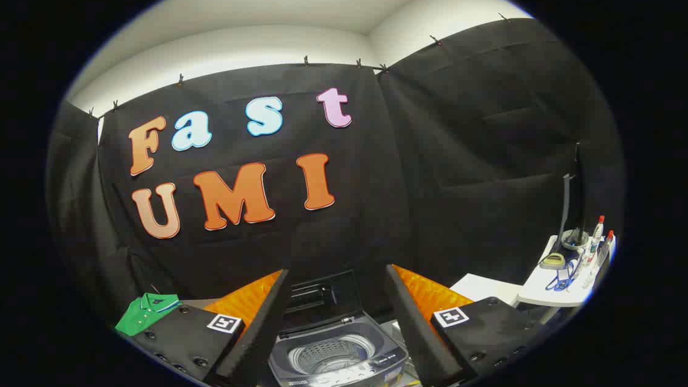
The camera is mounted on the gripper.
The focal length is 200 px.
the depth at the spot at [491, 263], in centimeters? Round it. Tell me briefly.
The camera is separated from the spot at [491, 263] by 87 cm.
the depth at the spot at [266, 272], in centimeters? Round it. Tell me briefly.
The camera is separated from the spot at [266, 272] by 95 cm.
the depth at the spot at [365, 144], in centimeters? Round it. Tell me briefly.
The camera is separated from the spot at [365, 144] by 116 cm.
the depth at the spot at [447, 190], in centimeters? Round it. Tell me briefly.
The camera is separated from the spot at [447, 190] by 107 cm.
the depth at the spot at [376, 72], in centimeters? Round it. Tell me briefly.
The camera is separated from the spot at [376, 72] by 130 cm.
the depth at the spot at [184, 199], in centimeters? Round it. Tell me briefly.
The camera is separated from the spot at [184, 199] by 79 cm.
